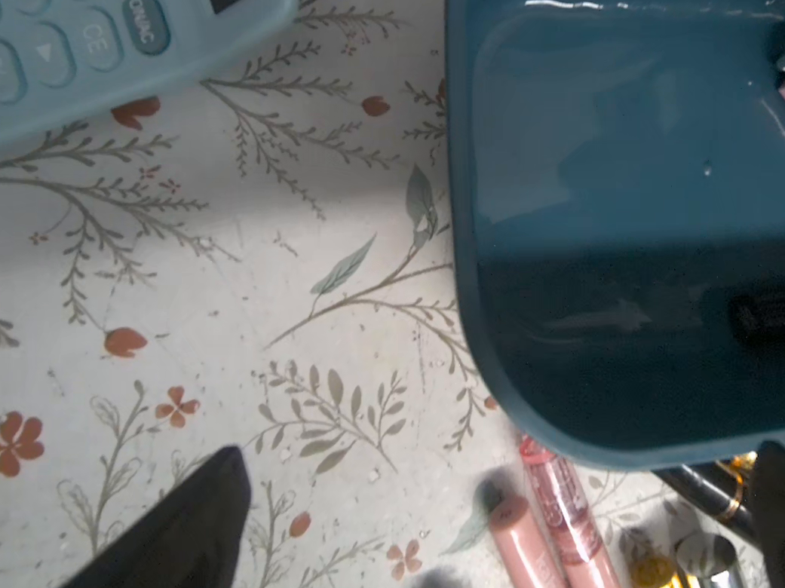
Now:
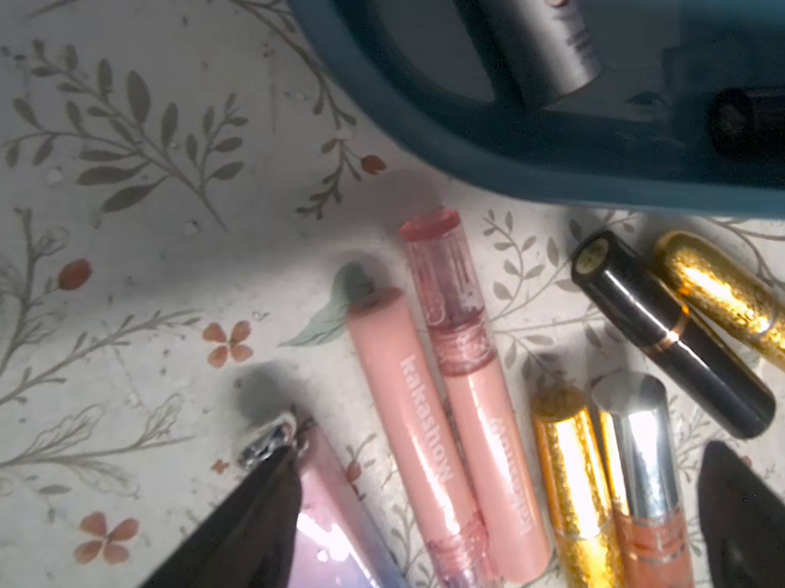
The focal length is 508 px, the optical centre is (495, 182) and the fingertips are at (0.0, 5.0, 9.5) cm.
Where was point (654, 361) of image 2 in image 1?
[722, 524]
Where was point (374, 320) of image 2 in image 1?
[510, 528]
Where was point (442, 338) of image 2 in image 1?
[561, 535]
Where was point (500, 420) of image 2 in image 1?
out of view
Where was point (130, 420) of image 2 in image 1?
out of view
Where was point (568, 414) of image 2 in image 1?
[663, 581]
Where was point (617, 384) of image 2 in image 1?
[695, 544]
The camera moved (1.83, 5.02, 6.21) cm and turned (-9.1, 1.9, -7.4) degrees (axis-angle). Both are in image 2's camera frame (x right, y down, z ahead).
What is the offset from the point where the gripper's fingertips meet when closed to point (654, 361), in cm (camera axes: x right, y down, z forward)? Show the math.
Same point in image 1: (722, 524)
Lens distortion: small, but non-square pixels can throw off triangulation
Depth ≈ 15.5 cm
Right of the camera ≈ 4.9 cm
Down from the camera ≈ 5.1 cm
From the fingertips = (right, down, depth) − fingertips = (4.9, 5.1, 15.5) − (0.0, 5.0, 9.5) = (4.9, 0.1, 6.0) cm
Between the fingers? no
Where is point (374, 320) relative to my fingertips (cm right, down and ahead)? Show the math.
Same point in image 1: (510, 528)
Lens distortion: small, but non-square pixels can throw off triangulation
Depth ≈ 12.9 cm
Right of the camera ≈ -3.1 cm
Down from the camera ≈ 3.3 cm
From the fingertips = (right, down, depth) − fingertips = (-3.1, 3.3, 12.9) − (0.0, 5.0, 9.5) = (-3.1, -1.7, 3.4) cm
Between the fingers? no
